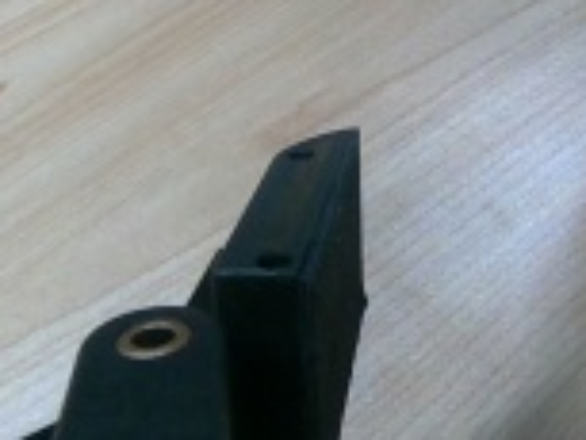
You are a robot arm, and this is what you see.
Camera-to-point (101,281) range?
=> 0.171 meters
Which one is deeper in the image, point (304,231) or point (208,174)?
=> Point (208,174)
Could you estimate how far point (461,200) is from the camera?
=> 0.167 meters
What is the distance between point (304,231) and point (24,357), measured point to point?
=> 0.098 meters
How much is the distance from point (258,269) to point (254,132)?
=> 0.108 meters
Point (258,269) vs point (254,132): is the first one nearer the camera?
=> Yes
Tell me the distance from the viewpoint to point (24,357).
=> 0.165 meters
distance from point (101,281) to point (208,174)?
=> 0.030 meters
